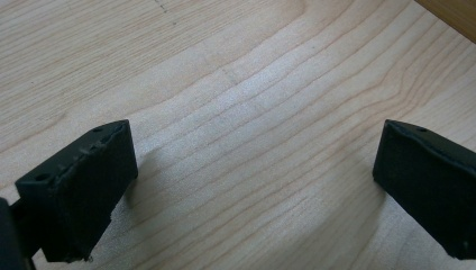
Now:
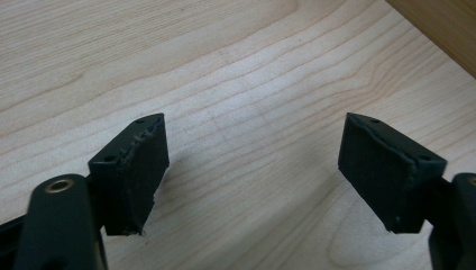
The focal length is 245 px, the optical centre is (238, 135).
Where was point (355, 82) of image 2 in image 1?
[383, 92]
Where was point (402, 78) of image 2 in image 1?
[435, 81]
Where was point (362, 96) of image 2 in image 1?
[393, 108]
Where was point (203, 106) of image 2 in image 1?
[213, 139]
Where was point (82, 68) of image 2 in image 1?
[65, 105]
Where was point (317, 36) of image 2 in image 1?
[332, 41]
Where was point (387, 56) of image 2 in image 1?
[415, 57]
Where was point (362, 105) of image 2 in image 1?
[395, 118]
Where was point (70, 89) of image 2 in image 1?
[52, 133]
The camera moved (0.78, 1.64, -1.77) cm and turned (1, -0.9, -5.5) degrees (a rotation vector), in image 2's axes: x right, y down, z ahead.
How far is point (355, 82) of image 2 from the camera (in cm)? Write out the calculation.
Same point in image 1: (383, 92)
Lens distortion: small
Without the rotation = (383, 92) rotated by (-1, 0.9, 5.5) degrees = (391, 110)
Disparity in x = 391 - 355 = 36 px
Pixels from centre = 391 - 238 = 153 px
Depth = (focal length × move right - pixels from centre × move ahead) / disparity = (245 × 0.78 - 153 × (-1.77)) / 36 = (191.1 - (-270.81)) / 36 = 461.91 / 36 = 12.8 cm
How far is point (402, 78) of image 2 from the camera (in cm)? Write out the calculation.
Same point in image 1: (435, 81)
Lens distortion: small
Without the rotation = (435, 81) rotated by (-1, 0.9, 5.5) degrees = (445, 104)
Disparity in x = 445 - 402 = 43 px
Pixels from centre = 445 - 238 = 207 px
Depth = (focal length × move right - pixels from centre × move ahead) / disparity = (245 × 0.78 - 207 × (-1.77)) / 43 = (191.1 - (-366.39)) / 43 = 557.49 / 43 = 13.0 cm
